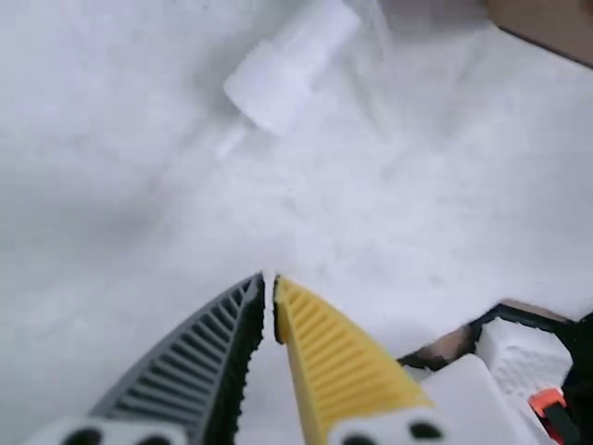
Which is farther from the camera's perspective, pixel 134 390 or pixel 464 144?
pixel 464 144

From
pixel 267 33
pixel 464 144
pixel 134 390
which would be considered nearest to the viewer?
pixel 134 390

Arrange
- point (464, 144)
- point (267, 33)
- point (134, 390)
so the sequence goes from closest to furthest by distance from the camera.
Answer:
1. point (134, 390)
2. point (267, 33)
3. point (464, 144)

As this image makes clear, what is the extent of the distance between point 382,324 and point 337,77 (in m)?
0.12

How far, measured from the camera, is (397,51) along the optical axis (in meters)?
0.14

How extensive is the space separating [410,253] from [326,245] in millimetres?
40

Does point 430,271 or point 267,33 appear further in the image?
point 430,271

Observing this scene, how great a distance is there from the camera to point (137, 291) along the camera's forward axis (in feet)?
0.56

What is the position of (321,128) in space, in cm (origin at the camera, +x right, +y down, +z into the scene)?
(0.9, -3.4, 14.8)

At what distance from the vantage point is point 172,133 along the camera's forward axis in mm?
139

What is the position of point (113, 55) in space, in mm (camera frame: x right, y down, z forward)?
(-53, -49, 123)

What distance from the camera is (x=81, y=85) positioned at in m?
0.12

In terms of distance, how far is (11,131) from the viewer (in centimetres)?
12.8

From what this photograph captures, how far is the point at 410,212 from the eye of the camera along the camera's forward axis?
0.578 ft

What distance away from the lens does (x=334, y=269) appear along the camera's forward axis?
184mm

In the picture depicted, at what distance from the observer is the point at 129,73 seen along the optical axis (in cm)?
12.6

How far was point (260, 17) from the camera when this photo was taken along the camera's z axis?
0.405 ft

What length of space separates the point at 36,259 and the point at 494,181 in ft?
0.59

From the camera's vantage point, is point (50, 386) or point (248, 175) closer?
point (248, 175)

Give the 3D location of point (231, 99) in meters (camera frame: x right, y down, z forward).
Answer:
(-0.020, -0.037, 0.127)

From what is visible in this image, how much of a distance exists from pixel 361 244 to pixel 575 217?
10.5 cm

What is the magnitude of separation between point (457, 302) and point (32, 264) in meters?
0.19

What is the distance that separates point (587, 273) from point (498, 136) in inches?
4.33
